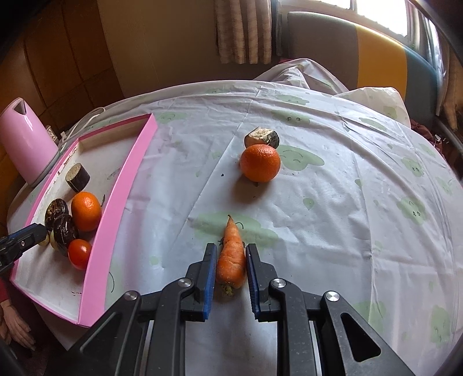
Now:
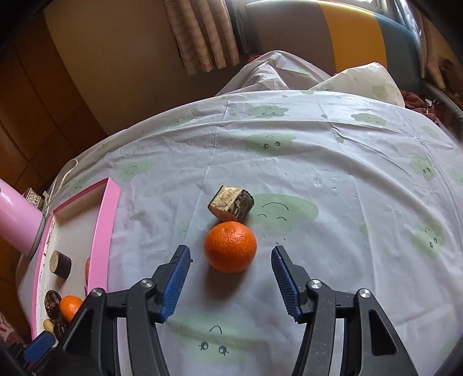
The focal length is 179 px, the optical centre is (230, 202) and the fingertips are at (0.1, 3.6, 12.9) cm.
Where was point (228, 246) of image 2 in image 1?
[263, 155]
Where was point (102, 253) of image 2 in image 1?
[133, 166]
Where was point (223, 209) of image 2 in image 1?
[258, 138]
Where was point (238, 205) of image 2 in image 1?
[270, 138]
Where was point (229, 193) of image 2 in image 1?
[263, 131]
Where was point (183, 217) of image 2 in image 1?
[218, 148]
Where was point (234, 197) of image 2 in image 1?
[267, 133]
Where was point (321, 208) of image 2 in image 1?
[327, 162]
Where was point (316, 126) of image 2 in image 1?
[329, 116]
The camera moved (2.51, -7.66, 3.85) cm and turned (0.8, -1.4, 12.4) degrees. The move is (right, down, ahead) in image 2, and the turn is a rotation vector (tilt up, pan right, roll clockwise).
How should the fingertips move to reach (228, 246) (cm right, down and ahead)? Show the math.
Match in image 1: (263, 155)
Lens distortion: small
Without the rotation = (263, 155) rotated by (-0.8, 1.4, -12.4) degrees = (257, 151)
Disparity in y = 151 - 246 = -95 px
Pixels from centre = 151 - 202 = -51 px
Depth = (focal length × move down - pixels from centre × move ahead) / disparity = (179 × (-7.66) - (-51) × 3.85) / (-95) = (-1371.14 - (-196.35)) / (-95) = -1174.79 / (-95) = 12.4 cm
Right of the camera = (x - centre x) × depth / focal length = (228 - 230) × 12.4 / 179 = -0.1 cm
Down from the camera = (y - centre y) × depth / focal length = (246 - 202) × 12.4 / 179 = 3.0 cm
Offset = (right, down, depth) - fingertips = (-0.1, 3.0, 12.4) - (0.1, 3.6, 12.9) = (-0.2, -0.6, -0.5) cm
Is that point where the fingertips would close? yes
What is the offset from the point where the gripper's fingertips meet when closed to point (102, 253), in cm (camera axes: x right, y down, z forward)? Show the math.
Match in image 1: (133, 166)
Lens distortion: too large to triangulate
Depth by eye ≈ 15.7 cm
Right of the camera ≈ -14.4 cm
Down from the camera ≈ 5.8 cm
Offset = (right, down, depth) - fingertips = (-14.4, 5.8, 15.7) - (0.1, 3.6, 12.9) = (-14.5, 2.2, 2.8) cm
Is that point where the fingertips would close? no
